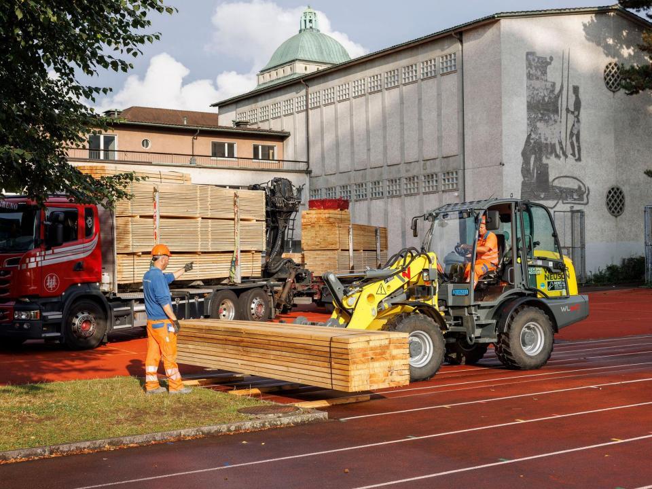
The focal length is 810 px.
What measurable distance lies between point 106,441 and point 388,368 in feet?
10.9

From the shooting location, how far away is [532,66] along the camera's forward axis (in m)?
38.0

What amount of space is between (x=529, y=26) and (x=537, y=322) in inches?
1103

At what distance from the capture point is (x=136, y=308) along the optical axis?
18781 mm

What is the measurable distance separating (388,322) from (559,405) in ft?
8.74

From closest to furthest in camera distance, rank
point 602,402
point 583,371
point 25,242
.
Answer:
point 602,402 < point 583,371 < point 25,242

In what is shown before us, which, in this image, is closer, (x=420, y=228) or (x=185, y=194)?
(x=185, y=194)

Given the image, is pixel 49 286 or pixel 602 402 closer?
pixel 602 402

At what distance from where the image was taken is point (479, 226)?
1262 cm

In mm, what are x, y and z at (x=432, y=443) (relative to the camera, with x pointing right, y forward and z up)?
(1065, 8141, -1996)

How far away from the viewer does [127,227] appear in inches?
730

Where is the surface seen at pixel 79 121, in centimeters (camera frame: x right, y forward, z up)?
(-338, 1113, 169)

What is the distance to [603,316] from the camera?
25.1 meters

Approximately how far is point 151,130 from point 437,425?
41938mm

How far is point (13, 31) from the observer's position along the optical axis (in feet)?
28.8

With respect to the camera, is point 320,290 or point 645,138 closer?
point 320,290

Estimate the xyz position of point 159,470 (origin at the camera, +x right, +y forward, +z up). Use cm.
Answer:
(-148, 726, -202)

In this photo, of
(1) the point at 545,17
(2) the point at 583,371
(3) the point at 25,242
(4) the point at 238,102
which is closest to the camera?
(2) the point at 583,371

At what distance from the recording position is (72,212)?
17.4 metres

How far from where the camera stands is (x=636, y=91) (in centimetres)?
3969

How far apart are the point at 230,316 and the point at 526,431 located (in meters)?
13.4

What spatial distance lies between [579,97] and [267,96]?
72.8 ft

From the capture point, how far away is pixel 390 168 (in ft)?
142
